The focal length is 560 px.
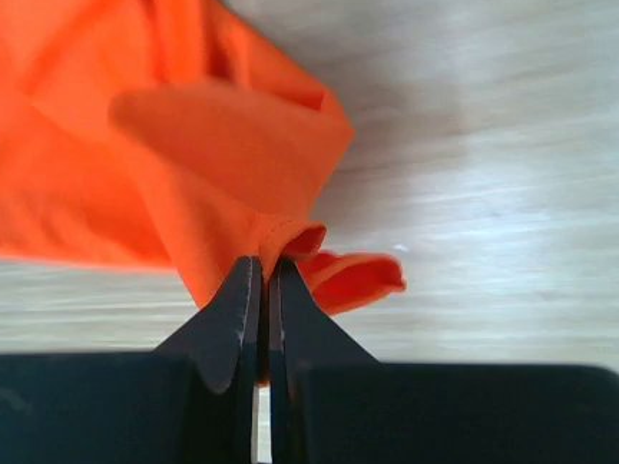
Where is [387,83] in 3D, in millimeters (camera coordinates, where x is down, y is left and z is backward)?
(-86, -45, -321)

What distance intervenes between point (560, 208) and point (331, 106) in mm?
136

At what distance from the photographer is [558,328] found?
12.91 inches

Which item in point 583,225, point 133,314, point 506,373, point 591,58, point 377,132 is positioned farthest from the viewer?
point 133,314

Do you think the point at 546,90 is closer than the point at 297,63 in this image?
Yes

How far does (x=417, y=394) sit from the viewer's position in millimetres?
34

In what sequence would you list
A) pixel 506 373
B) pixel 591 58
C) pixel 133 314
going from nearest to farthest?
1. pixel 506 373
2. pixel 591 58
3. pixel 133 314

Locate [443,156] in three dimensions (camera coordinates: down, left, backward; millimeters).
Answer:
(-43, -76, -322)

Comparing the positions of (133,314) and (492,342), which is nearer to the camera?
(492,342)

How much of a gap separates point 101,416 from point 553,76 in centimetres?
30.5

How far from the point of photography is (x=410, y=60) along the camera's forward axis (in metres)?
0.313

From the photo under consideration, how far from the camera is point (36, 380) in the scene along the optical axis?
0.110ft

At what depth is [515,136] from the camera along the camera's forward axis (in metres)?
0.305

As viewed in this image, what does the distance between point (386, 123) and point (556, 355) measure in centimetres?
16.5

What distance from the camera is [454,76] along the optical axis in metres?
0.307

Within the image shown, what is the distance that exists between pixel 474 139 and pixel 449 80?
0.116ft

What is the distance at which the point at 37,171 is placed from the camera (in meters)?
0.347

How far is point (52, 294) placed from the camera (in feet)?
1.577

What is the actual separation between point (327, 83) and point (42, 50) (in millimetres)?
188

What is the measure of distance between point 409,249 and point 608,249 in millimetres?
106

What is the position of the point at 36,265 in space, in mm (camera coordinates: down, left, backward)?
(29, 238, -478)

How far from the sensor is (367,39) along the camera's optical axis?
31.8 cm

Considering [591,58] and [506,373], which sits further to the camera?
[591,58]
